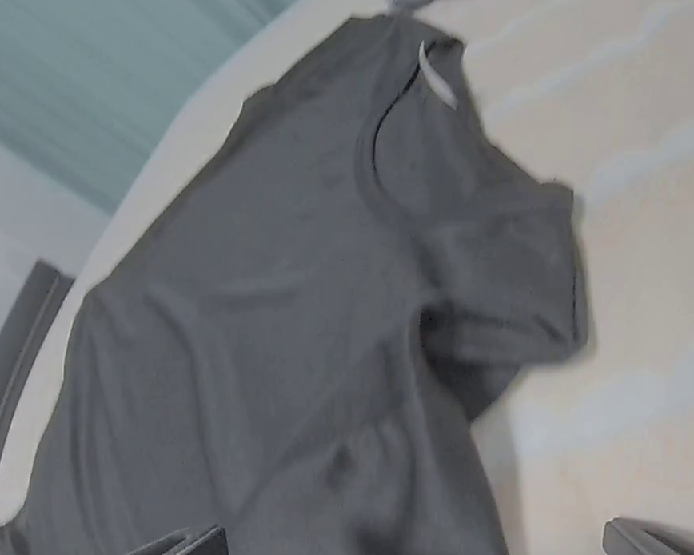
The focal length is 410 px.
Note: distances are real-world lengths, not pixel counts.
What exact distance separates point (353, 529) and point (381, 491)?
0.014m

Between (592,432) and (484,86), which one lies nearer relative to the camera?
(592,432)

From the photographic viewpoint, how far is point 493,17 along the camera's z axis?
248mm

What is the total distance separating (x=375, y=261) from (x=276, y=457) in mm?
91

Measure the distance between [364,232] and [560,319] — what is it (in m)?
0.109

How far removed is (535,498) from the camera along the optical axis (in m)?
0.089

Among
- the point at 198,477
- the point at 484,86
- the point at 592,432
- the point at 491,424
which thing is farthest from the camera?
the point at 484,86

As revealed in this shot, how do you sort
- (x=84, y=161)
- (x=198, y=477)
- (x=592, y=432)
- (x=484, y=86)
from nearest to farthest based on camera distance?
(x=592, y=432), (x=198, y=477), (x=484, y=86), (x=84, y=161)

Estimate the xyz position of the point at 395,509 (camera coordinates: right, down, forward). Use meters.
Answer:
(0.013, 0.066, 0.107)

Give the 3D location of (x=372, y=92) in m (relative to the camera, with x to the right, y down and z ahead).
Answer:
(0.016, -0.132, 0.286)

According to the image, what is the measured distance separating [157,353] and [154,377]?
22 mm

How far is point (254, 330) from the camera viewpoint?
216 millimetres

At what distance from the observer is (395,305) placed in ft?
0.504

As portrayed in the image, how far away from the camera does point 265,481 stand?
0.148m

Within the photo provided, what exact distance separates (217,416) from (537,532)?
159mm

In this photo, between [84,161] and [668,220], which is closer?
[668,220]

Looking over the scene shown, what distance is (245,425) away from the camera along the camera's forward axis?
0.582 ft

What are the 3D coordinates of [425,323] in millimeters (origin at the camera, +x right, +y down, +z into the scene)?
(25, 15, 131)

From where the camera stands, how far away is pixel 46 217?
86.63 inches

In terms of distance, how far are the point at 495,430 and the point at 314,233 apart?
0.151 meters

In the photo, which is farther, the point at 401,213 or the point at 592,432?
the point at 401,213

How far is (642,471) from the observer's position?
0.075m

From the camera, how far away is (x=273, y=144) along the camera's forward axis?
37.0cm
